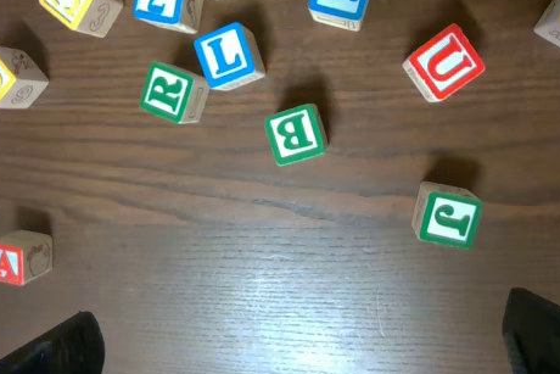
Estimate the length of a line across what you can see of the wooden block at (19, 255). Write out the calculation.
Actual size ≈ 4.2 cm
Endpoints: (19, 230), (19, 285)
Size in pixels = 285 − 230 = 55 px
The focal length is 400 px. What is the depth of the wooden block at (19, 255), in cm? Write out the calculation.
Distance = focal length × actual size / size in pixels = 400 × 4.2 / 55 = 30.5 cm
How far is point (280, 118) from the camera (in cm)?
23.0
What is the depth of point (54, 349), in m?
0.078
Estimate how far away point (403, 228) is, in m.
0.262
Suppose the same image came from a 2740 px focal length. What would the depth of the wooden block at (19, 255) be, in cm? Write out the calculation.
Distance = focal length × actual size / size in pixels = 2740 × 4.2 / 55 = 209.2 cm
